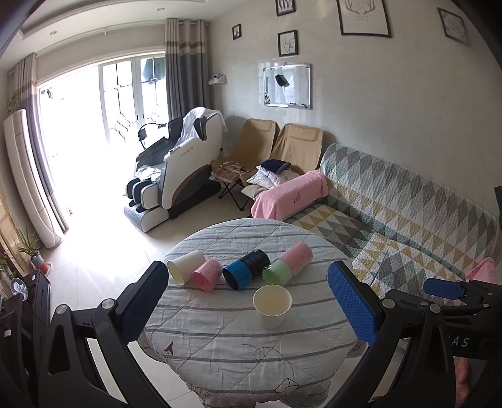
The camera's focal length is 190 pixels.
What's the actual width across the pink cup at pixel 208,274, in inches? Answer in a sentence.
A gripper closing on the pink cup at pixel 208,274 needs an opening of about 2.2 in.
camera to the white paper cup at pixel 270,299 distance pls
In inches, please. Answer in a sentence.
The white paper cup at pixel 270,299 has a depth from the camera of 13.9 in.
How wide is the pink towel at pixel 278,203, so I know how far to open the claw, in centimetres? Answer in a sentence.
From the image, the width of the pink towel at pixel 278,203 is estimated at 21.3 cm.
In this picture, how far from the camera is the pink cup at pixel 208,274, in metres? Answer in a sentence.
Looking through the camera, the pink cup at pixel 208,274 is about 0.427 m away.
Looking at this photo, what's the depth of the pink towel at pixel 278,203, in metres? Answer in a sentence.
Seen from the camera, the pink towel at pixel 278,203 lies at a depth of 1.137 m.
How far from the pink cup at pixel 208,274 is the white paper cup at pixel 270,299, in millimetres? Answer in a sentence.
A string stretched from the white paper cup at pixel 270,299 to the pink cup at pixel 208,274 would measure 159 mm.
